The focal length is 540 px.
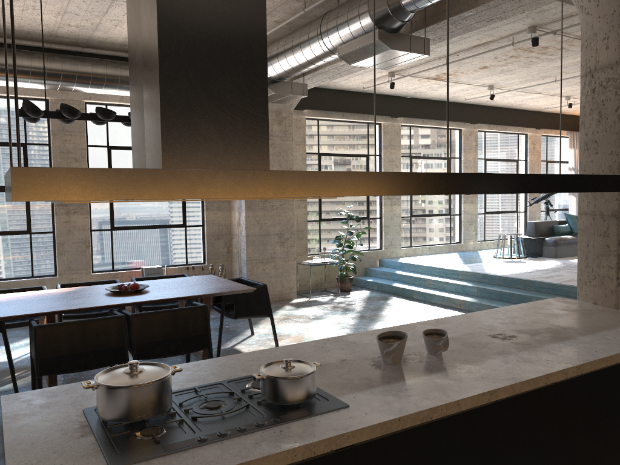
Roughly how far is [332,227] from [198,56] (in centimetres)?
853

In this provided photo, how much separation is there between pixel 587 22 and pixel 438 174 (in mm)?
2281

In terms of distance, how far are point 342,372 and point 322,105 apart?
787 cm

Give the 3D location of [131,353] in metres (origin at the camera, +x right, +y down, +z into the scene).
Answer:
(-1.52, 1.03, 4.57)

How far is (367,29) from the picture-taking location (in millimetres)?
4966

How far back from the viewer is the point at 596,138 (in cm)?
354

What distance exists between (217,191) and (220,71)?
403mm

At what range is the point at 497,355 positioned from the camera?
250cm

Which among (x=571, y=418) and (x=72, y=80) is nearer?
(x=571, y=418)

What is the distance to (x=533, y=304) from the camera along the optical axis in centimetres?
364

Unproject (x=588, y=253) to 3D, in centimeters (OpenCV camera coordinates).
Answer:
(189, 15, 364)

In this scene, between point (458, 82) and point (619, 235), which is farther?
point (458, 82)

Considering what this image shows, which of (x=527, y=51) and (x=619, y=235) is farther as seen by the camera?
(x=527, y=51)

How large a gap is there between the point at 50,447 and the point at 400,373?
1334 millimetres

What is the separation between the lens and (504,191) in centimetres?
240

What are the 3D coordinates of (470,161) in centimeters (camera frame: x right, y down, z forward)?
(358, -158, 1195)

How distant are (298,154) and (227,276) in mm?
2524

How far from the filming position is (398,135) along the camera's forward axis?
10.8 m

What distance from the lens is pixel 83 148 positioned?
782 centimetres

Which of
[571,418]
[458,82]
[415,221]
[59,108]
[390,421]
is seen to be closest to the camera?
[390,421]

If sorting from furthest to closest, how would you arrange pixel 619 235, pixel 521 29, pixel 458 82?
pixel 458 82 → pixel 521 29 → pixel 619 235

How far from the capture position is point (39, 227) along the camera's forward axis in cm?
763

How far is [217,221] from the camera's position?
894 cm
